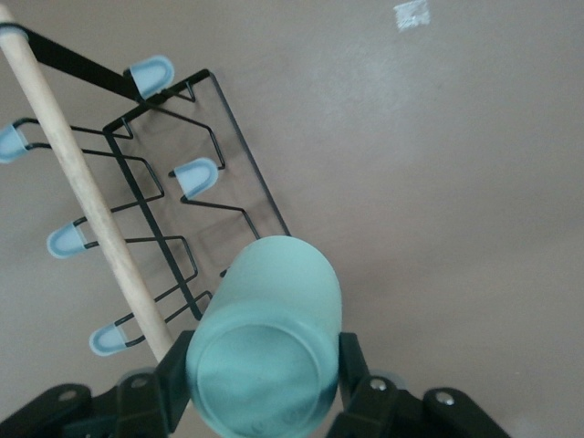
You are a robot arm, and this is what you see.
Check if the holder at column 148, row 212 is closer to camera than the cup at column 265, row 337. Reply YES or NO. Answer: NO
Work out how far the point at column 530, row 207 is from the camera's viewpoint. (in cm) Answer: around 33.0 cm
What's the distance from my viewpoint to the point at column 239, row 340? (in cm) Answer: around 12.5 cm
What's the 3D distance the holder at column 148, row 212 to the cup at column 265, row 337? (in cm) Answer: around 27.8 cm
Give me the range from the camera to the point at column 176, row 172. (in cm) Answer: around 25.6 cm
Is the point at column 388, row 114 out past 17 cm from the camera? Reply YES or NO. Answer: YES
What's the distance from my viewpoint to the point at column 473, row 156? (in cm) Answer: around 33.2 cm
